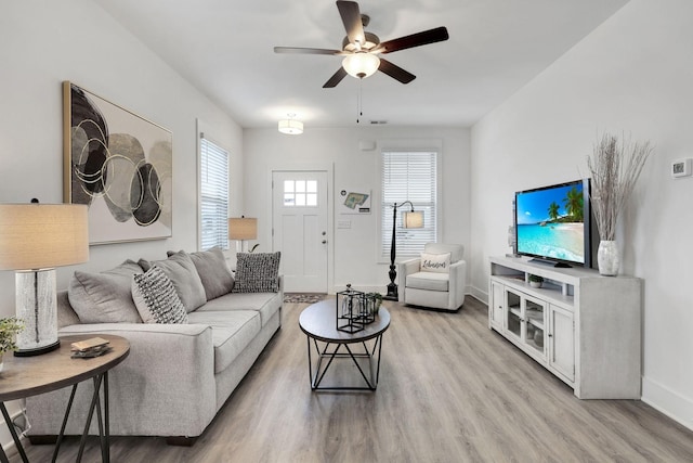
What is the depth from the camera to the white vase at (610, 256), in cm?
235.0
